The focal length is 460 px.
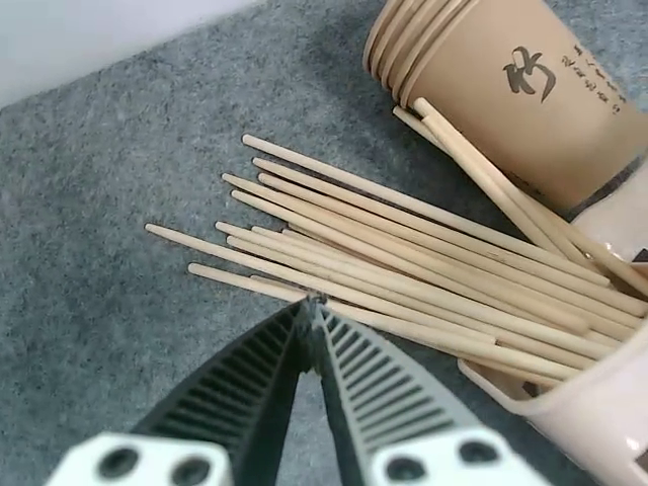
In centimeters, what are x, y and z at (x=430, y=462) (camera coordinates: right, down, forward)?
(1.7, 3.4, 7.2)

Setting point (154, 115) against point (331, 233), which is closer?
point (331, 233)

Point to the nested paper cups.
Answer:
(506, 92)

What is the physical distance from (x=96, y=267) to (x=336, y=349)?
208 mm

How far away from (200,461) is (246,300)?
17.6 centimetres

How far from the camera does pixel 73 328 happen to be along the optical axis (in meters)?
0.26

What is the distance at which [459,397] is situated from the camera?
0.714 feet

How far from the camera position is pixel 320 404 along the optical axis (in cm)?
23.1

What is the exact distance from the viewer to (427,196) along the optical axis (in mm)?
245

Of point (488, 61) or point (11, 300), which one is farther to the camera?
point (11, 300)

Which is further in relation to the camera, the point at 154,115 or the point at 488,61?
the point at 154,115

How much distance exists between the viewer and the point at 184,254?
0.855 ft

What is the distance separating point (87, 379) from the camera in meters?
0.26

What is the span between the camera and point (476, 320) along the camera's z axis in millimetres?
223

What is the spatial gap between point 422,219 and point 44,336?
0.737ft

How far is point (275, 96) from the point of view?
274 millimetres

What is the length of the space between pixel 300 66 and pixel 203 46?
66 millimetres

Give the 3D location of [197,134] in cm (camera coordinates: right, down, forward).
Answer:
(-7.6, -6.6, 27.7)
